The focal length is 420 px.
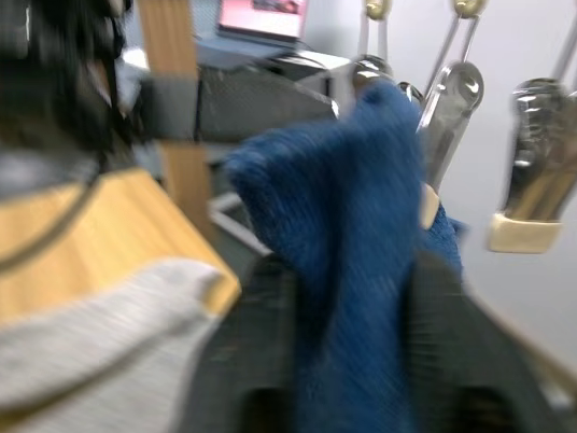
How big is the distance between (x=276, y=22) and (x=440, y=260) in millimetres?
1207

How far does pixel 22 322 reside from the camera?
303mm

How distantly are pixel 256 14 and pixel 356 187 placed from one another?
1.187m

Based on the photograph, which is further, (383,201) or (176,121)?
(176,121)

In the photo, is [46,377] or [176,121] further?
[46,377]

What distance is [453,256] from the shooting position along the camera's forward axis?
0.106 metres

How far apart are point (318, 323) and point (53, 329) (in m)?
0.290

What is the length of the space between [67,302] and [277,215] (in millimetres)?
340

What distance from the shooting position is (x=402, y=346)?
0.243ft

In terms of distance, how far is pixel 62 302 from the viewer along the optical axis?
1.170 ft

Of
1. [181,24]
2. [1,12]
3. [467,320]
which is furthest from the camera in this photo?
[181,24]

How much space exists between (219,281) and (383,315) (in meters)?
0.297

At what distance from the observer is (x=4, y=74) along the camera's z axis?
0.366 feet

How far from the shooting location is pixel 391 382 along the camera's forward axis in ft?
0.242

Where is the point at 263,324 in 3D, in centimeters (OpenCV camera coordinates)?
(-0.4, 1.7, 6.9)

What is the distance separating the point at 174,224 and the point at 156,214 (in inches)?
1.21

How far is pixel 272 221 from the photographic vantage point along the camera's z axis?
7.8 centimetres

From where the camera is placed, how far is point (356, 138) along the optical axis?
0.253 feet

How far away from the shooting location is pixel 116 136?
5.41 inches

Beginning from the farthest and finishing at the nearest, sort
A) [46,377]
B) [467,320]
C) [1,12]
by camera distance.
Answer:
1. [46,377]
2. [1,12]
3. [467,320]

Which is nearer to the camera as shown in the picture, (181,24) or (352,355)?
(352,355)

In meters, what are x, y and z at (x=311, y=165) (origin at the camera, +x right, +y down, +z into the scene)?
(0.004, -0.009, 0.078)

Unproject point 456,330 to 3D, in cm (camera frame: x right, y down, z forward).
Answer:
(2.7, 1.8, 6.5)
